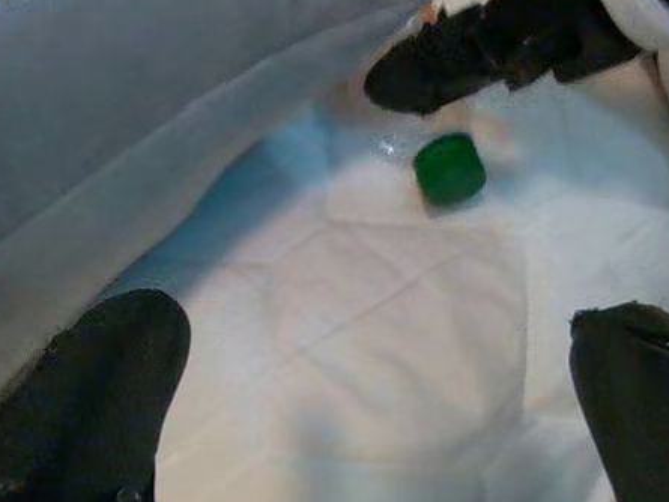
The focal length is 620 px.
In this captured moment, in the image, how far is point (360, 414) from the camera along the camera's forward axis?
244mm

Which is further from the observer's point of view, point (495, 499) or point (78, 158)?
point (495, 499)

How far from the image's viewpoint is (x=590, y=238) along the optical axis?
0.941ft

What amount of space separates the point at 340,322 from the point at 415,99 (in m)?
0.101

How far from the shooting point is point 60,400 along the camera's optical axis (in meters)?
0.066

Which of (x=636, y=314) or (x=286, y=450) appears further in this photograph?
(x=286, y=450)

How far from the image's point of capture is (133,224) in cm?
20.9

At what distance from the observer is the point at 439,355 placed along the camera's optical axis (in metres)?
0.257

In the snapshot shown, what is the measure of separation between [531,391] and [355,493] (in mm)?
86

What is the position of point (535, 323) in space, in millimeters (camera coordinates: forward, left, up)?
(269, -88, -32)

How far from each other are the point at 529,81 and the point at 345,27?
7.0cm

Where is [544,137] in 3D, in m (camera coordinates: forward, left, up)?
(0.308, -0.104, 0.056)

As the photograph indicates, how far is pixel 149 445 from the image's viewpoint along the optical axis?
0.084m

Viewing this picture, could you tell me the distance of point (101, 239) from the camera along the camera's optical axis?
0.656ft

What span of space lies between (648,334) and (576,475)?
0.198 m

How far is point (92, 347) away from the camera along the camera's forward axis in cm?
7.6

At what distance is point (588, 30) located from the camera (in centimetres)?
20.2

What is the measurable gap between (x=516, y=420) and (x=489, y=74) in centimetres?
13.9

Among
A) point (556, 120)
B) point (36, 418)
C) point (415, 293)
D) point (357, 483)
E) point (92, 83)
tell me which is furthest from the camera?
point (556, 120)

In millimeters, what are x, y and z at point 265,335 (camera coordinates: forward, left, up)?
(260, 30, -37)

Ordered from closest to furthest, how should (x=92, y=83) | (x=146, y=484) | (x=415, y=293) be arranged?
(x=146, y=484) → (x=92, y=83) → (x=415, y=293)

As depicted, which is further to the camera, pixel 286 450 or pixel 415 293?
pixel 415 293

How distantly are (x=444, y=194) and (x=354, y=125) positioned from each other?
69 mm
